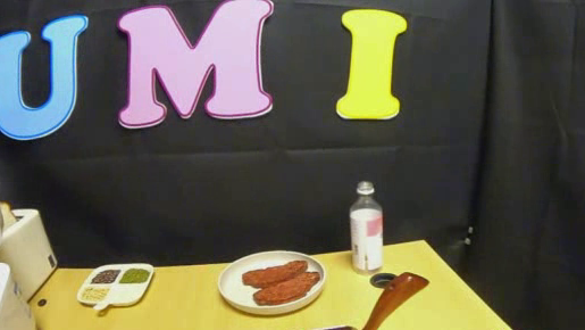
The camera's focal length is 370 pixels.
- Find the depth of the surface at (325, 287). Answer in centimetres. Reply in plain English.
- In camera coordinates, the surface at (325, 287) has a depth of 65.5 cm.
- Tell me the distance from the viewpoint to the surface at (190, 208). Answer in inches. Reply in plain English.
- The z-distance from the camera to the surface at (190, 208) is 34.0 in.
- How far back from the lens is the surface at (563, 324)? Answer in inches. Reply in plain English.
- The surface at (563, 324) appears at a camera distance of 26.9 in.
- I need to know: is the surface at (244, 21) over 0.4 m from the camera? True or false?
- true
